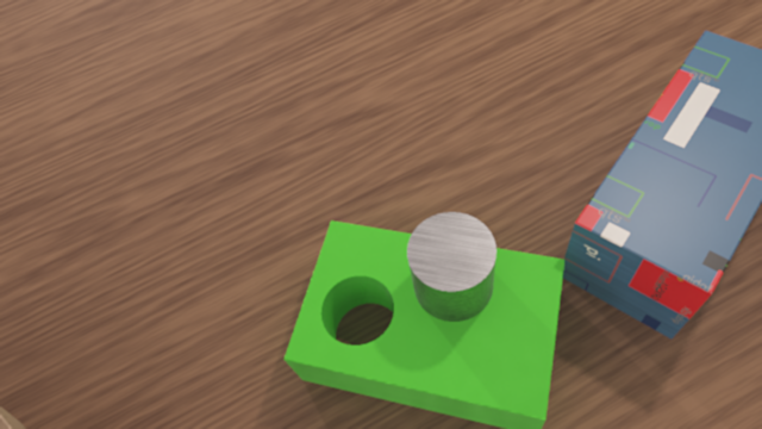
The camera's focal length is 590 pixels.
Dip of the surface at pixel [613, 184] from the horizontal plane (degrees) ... 0
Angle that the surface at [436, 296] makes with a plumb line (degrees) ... 0
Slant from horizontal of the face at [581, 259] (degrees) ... 90
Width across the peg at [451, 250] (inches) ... 2
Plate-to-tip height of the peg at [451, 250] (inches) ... 2
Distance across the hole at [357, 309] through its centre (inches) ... 2
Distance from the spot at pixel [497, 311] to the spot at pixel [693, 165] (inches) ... 6
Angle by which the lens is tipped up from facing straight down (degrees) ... 32
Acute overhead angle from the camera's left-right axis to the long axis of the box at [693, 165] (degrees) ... 52
